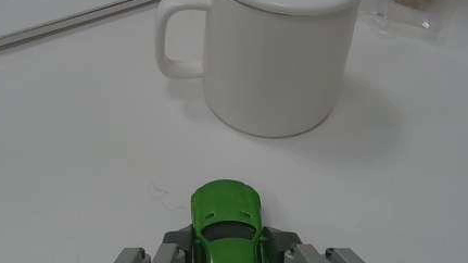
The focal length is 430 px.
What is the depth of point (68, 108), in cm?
28.8
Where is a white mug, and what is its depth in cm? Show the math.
Pixel: (270, 67)
Endpoints: (156, 23), (344, 67)
Size in pixels = √((344 - 156)² + (67 - 23)²) = 193 px
Real size ≈ 11.4 cm
Distance = focal length · real size / size in pixels = 430 · 11.4 / 193 = 25.4 cm
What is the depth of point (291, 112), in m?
0.26
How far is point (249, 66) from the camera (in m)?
0.24
